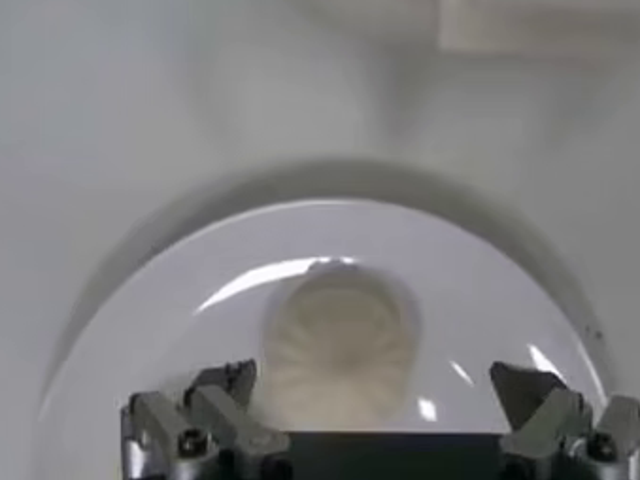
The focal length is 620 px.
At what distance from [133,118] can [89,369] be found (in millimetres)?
138

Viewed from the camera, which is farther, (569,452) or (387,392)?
(387,392)

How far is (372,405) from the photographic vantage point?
344 mm

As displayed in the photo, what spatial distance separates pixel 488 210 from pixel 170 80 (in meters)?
0.196

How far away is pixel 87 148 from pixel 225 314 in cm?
12.1

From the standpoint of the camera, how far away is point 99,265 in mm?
348

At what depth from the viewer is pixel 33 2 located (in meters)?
0.351

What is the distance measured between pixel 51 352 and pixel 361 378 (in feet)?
0.561

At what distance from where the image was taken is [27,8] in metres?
0.351

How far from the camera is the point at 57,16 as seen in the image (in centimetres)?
35.1

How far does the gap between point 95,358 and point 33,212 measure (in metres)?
0.090

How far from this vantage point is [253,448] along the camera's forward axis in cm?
14.9

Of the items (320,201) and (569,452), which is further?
(320,201)

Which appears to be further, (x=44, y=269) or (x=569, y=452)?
(x=44, y=269)

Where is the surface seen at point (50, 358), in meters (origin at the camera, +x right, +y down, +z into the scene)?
(-0.148, 0.065, 0.347)

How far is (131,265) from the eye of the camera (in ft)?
1.144

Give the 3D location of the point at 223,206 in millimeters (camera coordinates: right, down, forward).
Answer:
(-54, -19, 351)

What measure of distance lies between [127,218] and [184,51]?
99 millimetres

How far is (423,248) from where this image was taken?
331mm

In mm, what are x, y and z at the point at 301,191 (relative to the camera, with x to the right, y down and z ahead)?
(-10, -27, 352)

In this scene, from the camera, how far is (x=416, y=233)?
1.080ft
